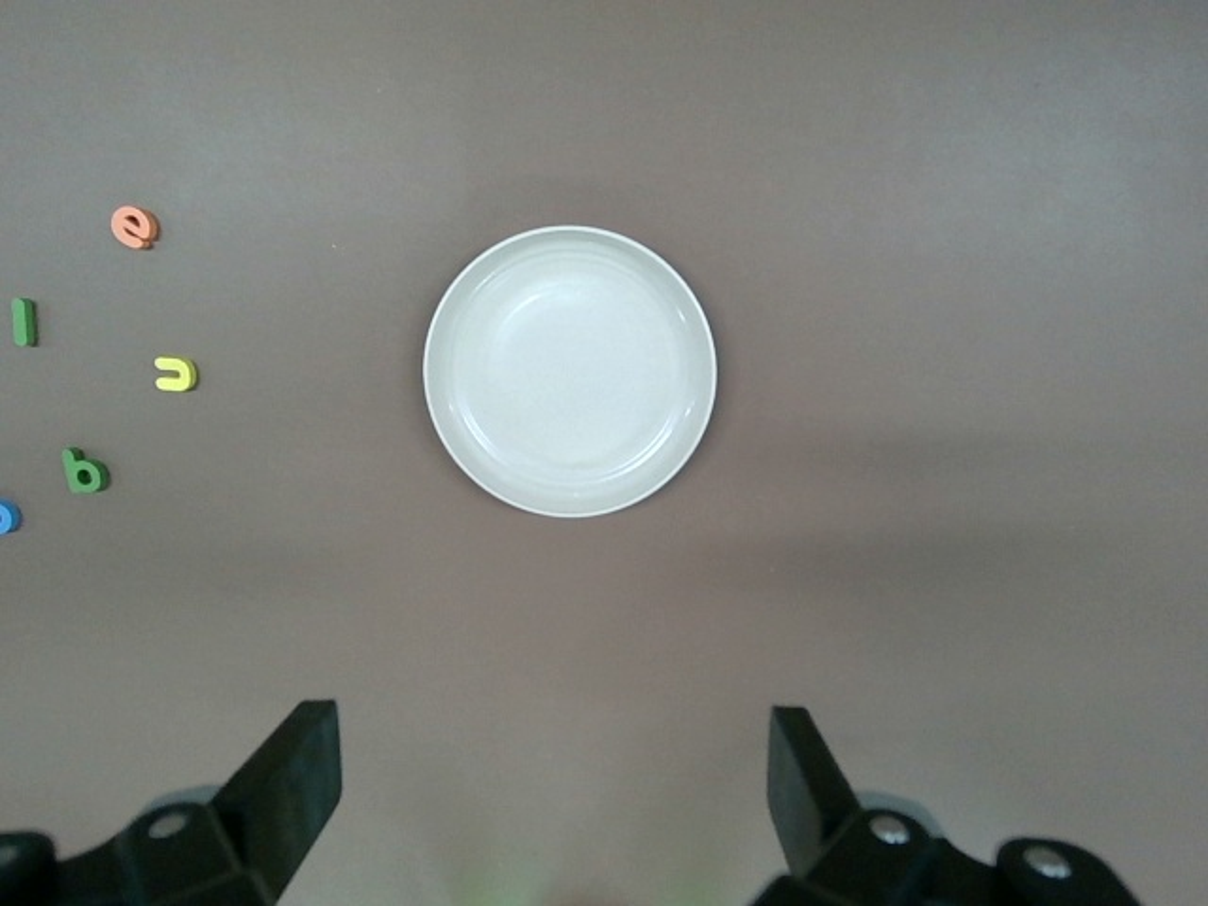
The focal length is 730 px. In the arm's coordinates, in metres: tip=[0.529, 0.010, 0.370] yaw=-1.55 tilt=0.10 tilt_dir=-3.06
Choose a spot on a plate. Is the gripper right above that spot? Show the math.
Plate: pixel (569, 370)
Where the gripper would land: (585, 428)
Gap right in the image ~ -0.010 m
Gap up in the image ~ 0.041 m
Image right, in the arm's axes = (cos(yaw), sin(yaw)) = (cos(-1.55), sin(-1.55)) = (0.021, -1.000)
Image up, in the arm's axes = (-sin(yaw), cos(yaw)) = (1.000, 0.021)
Move = gap right * image right + gap up * image up = -0.010 * (0.021, -1.000) + 0.041 * (1.000, 0.021) = (0.041, 0.011) m
Target = tip + move = (0.529, 0.010) + (0.041, 0.011) = (0.570, 0.021) m
Distance to move = sqrt(0.041**2 + 0.011**2) = 0.042 m
Lined up (within 0.02 m)? 0.042 >= 0.02, so no
